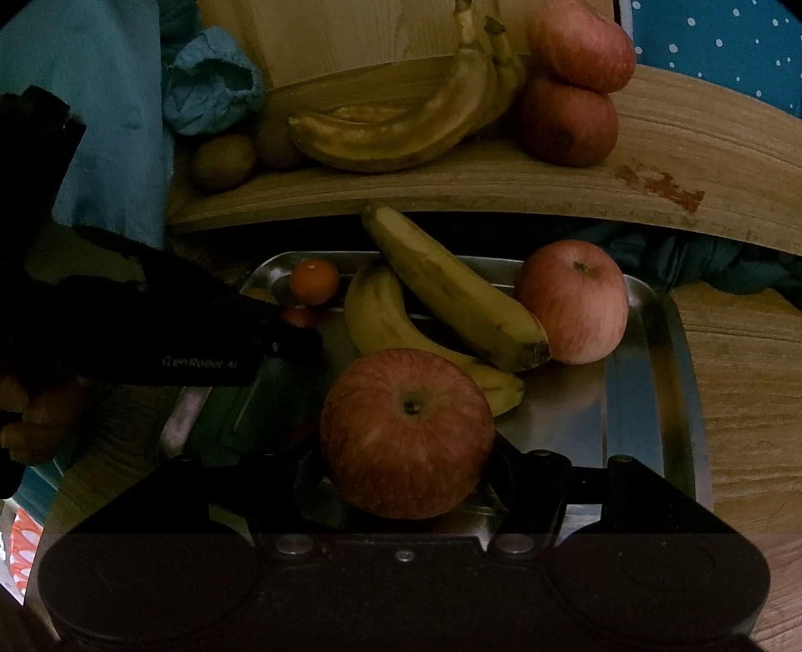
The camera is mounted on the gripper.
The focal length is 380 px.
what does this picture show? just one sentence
a gripper holds an apple above a metal tray of fruit, with more fruit on a wooden ledge behind it.
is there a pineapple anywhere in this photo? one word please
no
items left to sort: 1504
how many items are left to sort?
there are 1504 items left to sort.
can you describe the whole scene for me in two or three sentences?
a black gripper is holding a red apple over a metal tray that has bananas, another apple and some small round orange and red fruit on it. behind the tray, more bananas, two stacked apples and some brown round fruit sit on a wooden surface. another dark device held by a hand reaches in from the left, and there's blue fabric around the edges.
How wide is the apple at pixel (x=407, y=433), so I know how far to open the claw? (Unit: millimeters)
I'd put it at 52mm.
